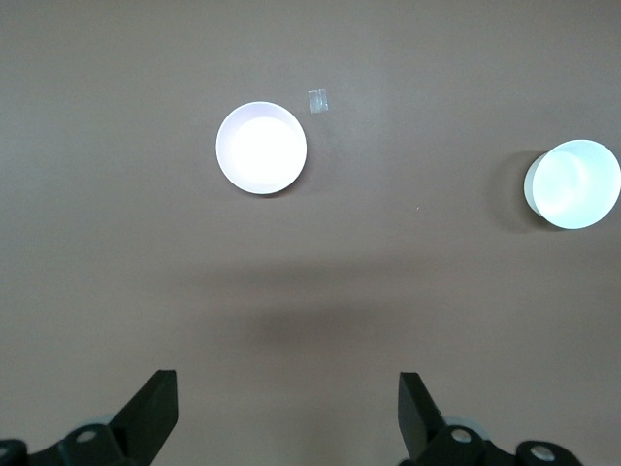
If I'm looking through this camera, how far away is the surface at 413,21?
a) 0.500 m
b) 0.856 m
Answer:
a)
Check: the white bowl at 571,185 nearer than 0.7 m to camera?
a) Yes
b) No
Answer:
a)
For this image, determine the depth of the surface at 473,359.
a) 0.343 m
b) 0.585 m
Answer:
b)
